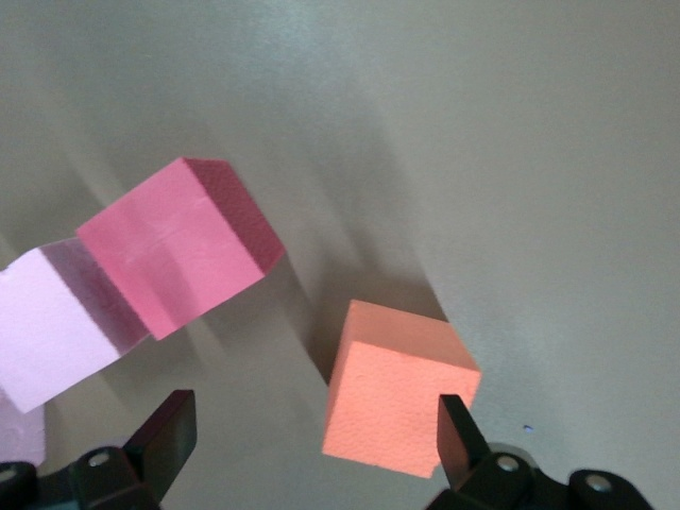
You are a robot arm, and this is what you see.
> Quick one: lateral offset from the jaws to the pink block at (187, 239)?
2.2 in left.
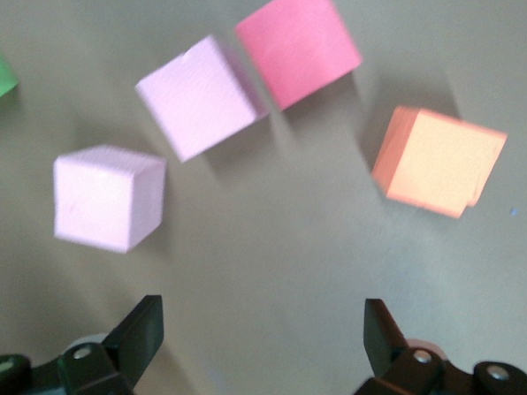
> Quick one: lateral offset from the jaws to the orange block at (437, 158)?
4.3 in right.
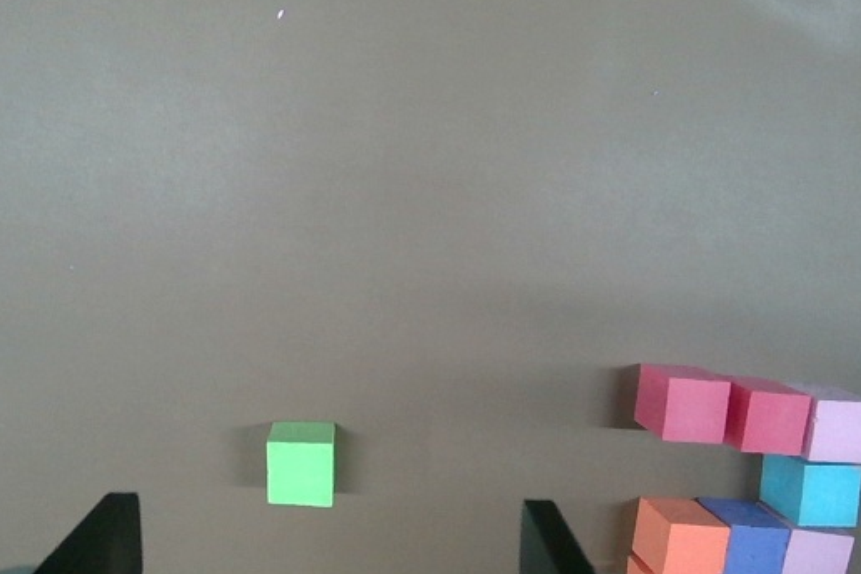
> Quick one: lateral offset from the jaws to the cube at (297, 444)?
2.2 in left.
